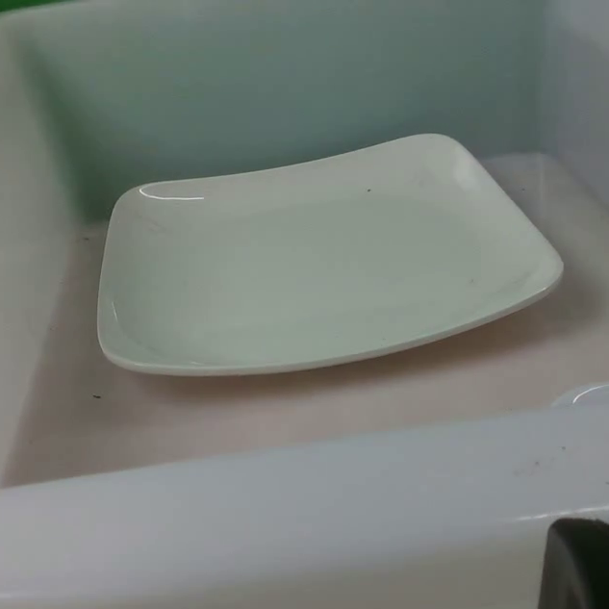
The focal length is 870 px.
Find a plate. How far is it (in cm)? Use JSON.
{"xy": [330, 261], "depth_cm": 50.3}
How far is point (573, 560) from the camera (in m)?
0.106
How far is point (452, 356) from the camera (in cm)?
41.5
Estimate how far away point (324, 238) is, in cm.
52.9
